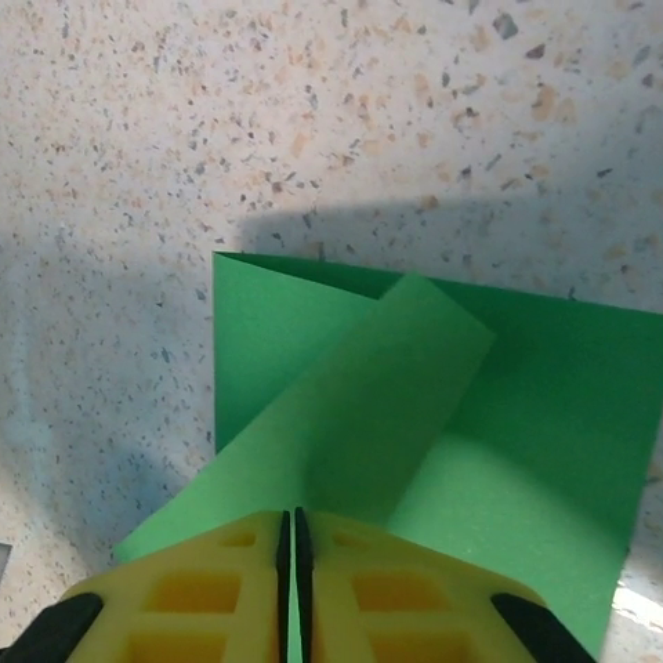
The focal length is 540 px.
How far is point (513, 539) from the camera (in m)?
0.102
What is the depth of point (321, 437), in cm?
9.7
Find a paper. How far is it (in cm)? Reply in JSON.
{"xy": [363, 401], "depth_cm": 10.0}
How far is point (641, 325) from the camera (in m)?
0.085
